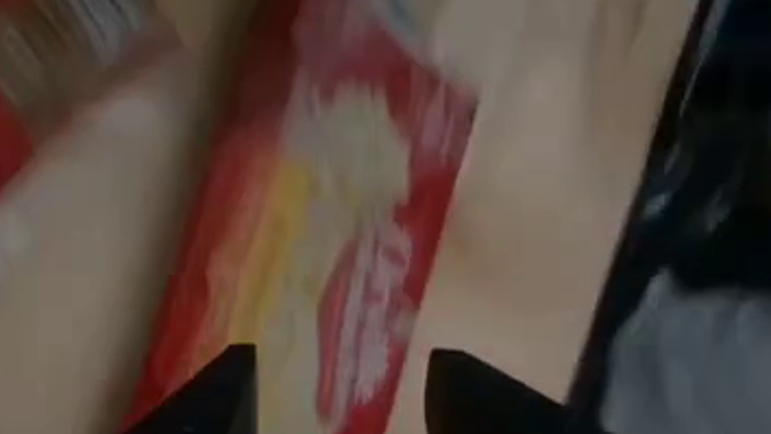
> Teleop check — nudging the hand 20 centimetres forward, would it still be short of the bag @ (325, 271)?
No
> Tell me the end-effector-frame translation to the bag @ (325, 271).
0.1 centimetres right, 2.1 centimetres down and 10.0 centimetres forward
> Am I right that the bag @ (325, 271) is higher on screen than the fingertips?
Yes
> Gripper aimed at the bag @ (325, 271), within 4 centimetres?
Yes
